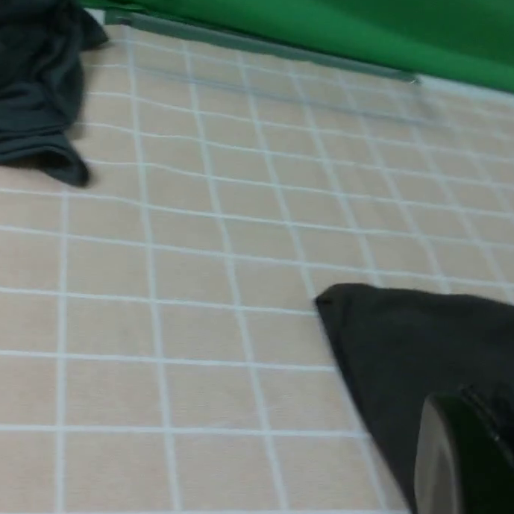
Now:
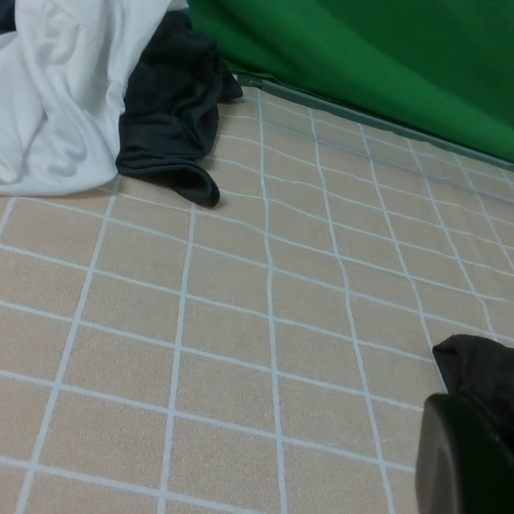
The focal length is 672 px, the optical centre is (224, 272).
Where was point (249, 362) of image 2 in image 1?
[135, 356]
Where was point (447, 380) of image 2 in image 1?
[328, 331]
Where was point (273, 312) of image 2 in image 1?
[155, 294]
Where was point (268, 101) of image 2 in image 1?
[138, 39]
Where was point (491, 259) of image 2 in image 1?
[371, 187]
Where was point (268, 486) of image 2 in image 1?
[160, 484]
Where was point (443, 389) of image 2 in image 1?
[326, 342]
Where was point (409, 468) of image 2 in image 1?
[294, 434]
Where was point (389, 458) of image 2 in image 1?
[274, 426]
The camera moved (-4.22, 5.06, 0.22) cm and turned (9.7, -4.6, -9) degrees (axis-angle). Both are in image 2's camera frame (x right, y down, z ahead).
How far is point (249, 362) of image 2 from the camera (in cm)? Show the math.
Same point in image 1: (135, 356)
Lens distortion: small
Corrected for the turn = (135, 356) rotated by (-9.7, 4.6, 9) degrees = (166, 462)
Parallax in y = 462 - 362 = 100 px
Pixels from centre = 462 - 272 = 190 px
Depth = (focal length * move down - pixels from centre * move ahead) / parallax = (672 * 5.06 - 190 * 0.22) / 100 = (3400.32 - 41.8) / 100 = 3358.52 / 100 = 33.6 cm
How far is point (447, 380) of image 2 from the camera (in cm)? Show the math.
Same point in image 1: (328, 331)
Lens distortion: small
Corrected for the turn = (328, 331) rotated by (-9.7, 4.6, 9) degrees = (368, 471)
Parallax in y = 471 - 380 = 91 px
Pixels from centre = 471 - 272 = 199 px
Depth = (focal length * move down - pixels from centre * move ahead) / parallax = (672 * 5.06 - 199 * 0.22) / 91 = (3400.32 - 43.78) / 91 = 3356.54 / 91 = 36.9 cm
